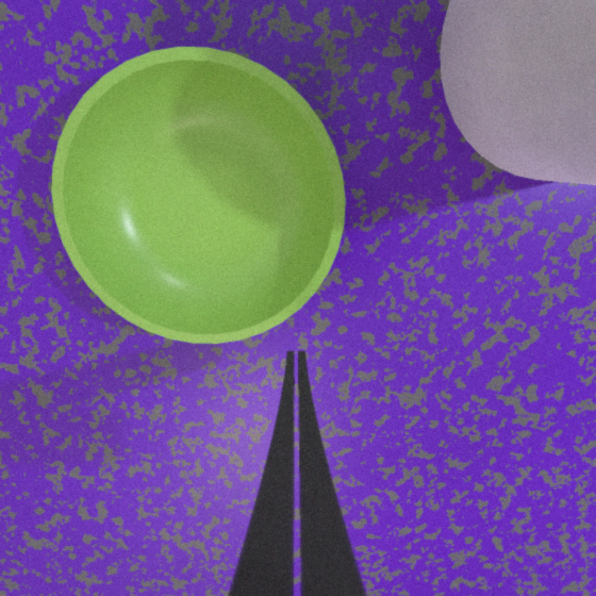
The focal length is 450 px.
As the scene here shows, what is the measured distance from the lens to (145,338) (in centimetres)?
16.0

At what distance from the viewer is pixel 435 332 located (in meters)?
0.162

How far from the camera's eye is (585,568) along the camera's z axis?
19.5 cm

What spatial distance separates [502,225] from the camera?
0.150 m

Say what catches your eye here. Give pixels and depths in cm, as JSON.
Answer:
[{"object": "bowl", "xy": [198, 195], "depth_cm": 14.2}]

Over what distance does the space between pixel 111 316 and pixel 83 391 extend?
0.032m

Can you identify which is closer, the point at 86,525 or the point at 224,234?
the point at 224,234

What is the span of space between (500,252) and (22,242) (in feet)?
0.523

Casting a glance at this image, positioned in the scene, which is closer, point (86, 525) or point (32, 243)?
point (32, 243)

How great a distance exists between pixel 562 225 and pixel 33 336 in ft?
0.607

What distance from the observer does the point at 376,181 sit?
0.478 feet

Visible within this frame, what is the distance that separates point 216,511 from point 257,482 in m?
0.022

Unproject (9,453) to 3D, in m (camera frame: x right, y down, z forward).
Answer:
(-0.111, 0.060, 0.173)

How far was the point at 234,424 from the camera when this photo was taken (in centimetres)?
17.1

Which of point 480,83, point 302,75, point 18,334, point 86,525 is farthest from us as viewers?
point 86,525

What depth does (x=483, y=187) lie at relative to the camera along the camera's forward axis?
0.482ft

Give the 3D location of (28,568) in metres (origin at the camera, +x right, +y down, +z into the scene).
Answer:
(-0.113, 0.114, 0.190)

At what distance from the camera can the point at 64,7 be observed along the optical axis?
0.130 metres
